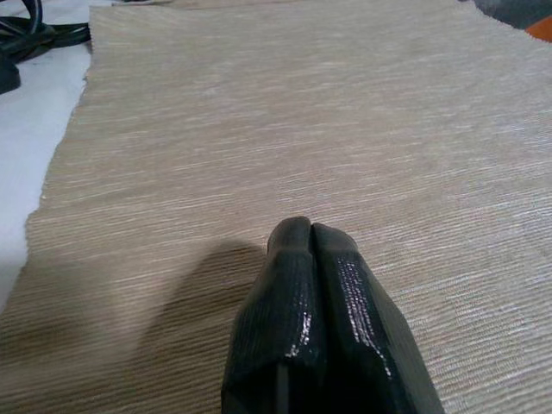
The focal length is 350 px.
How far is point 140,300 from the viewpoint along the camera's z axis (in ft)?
0.363

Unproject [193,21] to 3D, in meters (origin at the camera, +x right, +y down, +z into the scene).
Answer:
(-0.075, -0.169, 0.313)

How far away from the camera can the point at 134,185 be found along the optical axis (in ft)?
0.521

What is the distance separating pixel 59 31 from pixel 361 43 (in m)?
0.252

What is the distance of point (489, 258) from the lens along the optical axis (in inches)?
5.02

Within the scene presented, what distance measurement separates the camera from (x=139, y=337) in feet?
0.333

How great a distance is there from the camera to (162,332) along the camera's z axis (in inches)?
4.04

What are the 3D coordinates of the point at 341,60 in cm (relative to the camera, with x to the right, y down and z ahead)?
(4.8, -11.1, 26.1)

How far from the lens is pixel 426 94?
0.738 ft

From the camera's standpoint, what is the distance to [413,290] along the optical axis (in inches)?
4.57

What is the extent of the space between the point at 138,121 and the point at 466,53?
0.250 m

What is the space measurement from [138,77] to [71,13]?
6.73 inches

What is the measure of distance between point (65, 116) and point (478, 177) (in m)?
0.234

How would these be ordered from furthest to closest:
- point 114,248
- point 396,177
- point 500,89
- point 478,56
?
point 478,56, point 500,89, point 396,177, point 114,248

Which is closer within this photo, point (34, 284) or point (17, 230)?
point (34, 284)

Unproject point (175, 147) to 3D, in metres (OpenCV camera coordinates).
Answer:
(-0.052, -0.031, 0.180)

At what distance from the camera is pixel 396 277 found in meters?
0.120

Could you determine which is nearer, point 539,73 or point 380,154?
point 380,154

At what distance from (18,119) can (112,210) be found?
123 millimetres

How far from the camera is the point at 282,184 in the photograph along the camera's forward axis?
0.516 ft

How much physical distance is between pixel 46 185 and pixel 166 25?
201 millimetres

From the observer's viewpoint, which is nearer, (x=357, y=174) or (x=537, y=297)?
(x=537, y=297)

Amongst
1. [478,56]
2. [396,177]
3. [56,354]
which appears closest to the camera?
[56,354]
